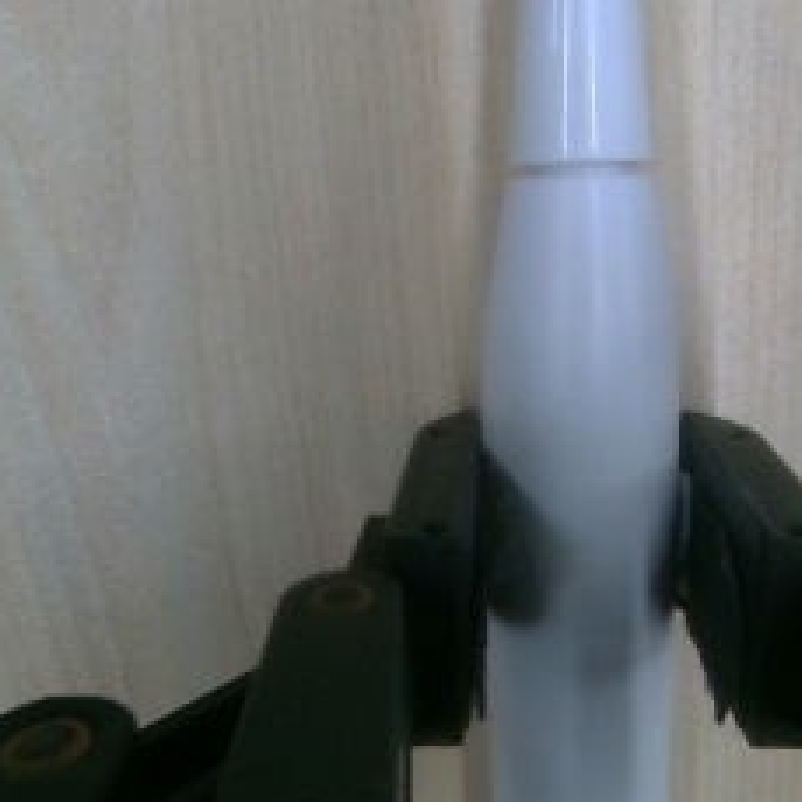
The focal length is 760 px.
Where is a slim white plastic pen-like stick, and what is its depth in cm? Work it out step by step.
Location: (579, 411)
Edges: (485, 420), (677, 420)
Size in pixels = 677 − 485 = 192 px
Actual size ≈ 2.2 cm
Distance from the camera = focal length × actual size / size in pixels = 760 × 2.2 / 192 = 8.7 cm
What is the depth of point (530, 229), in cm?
8.2
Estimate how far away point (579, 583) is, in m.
0.09
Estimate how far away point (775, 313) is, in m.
0.11
